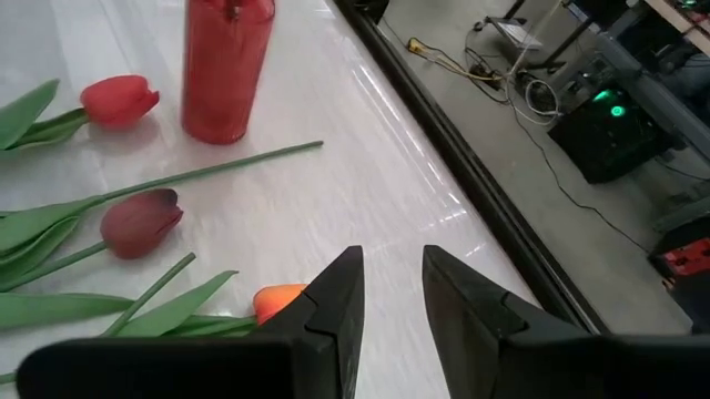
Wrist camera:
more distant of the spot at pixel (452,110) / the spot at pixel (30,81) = spot at pixel (452,110)
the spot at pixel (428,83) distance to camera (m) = 2.11
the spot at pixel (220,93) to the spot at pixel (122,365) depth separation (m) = 0.21
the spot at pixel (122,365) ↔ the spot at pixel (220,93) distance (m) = 0.24
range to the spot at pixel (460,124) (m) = 2.02
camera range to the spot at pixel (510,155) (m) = 2.05
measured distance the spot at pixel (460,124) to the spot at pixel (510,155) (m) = 0.35
